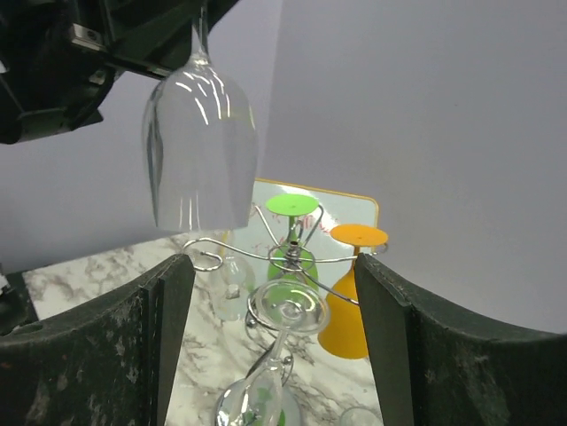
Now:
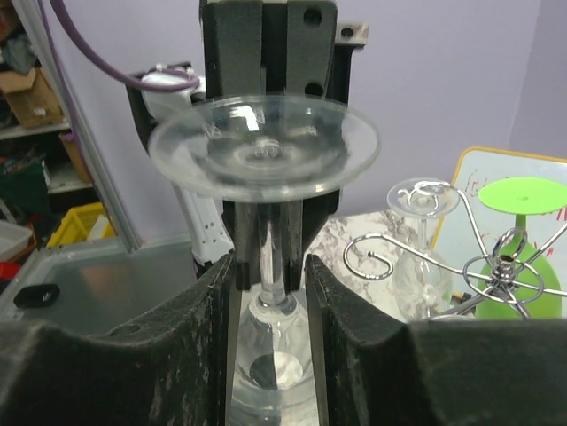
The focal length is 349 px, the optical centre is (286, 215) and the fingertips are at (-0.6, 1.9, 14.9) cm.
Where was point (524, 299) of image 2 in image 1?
[305, 268]
